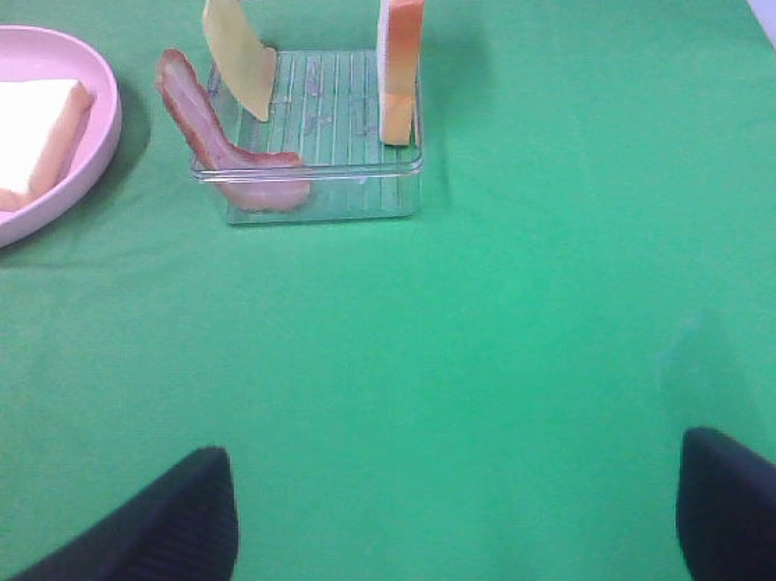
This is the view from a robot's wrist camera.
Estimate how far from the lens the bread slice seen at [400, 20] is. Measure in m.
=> Looks like 0.389 m.
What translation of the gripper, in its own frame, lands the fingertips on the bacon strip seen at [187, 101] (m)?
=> That's 0.138 m to the left, 0.039 m up and 0.307 m forward.
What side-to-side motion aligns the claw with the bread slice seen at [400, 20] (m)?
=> Estimate: 0.018 m to the left.
